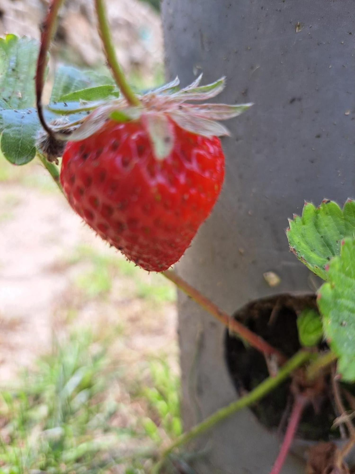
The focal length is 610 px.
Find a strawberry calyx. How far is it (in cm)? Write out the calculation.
Location: (160, 113)
Endpoints: (54, 128), (251, 103)
Apparent span = sqrt((251 - 54)^2 + (128 - 103)^2) = 199 px
True span: about 3.4 cm
Depth = focal length * true span / apparent span = 610 * 3.4 / 199 = 10.4 cm
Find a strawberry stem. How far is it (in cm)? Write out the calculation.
Location: (225, 318)
Endpoints: (161, 272), (284, 362)
Apparent span = sqrt((284 - 161)^2 + (362 - 272)^2) = 152 px
True span: about 3.5 cm
Depth = focal length * true span / apparent span = 610 * 3.5 / 152 = 14.0 cm
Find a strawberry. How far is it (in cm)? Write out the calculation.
Location: (148, 171)
Endpoints: (108, 241), (199, 77)
Apparent span = sqrt((199 - 108)^2 + (241 - 77)^2) = 188 px
True span: about 3.2 cm
Depth = focal length * true span / apparent span = 610 * 3.2 / 188 = 10.4 cm
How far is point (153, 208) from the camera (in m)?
0.103
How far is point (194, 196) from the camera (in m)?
0.105
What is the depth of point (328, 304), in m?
0.100
